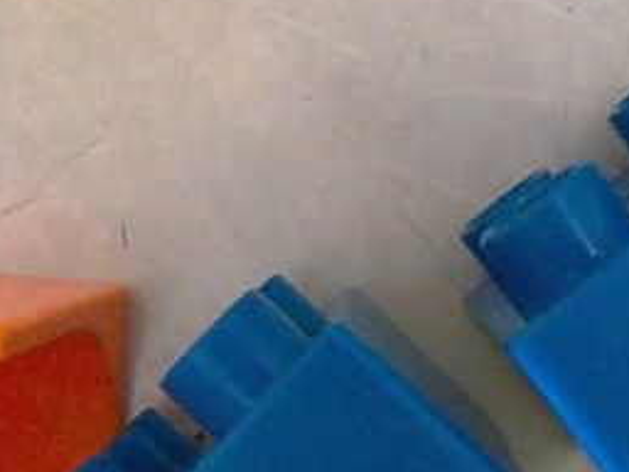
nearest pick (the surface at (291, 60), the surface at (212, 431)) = the surface at (212, 431)
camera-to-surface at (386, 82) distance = 8.9 cm
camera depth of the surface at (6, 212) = 9.1 cm
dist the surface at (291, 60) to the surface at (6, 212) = 2.9 cm
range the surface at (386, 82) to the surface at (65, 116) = 2.9 cm
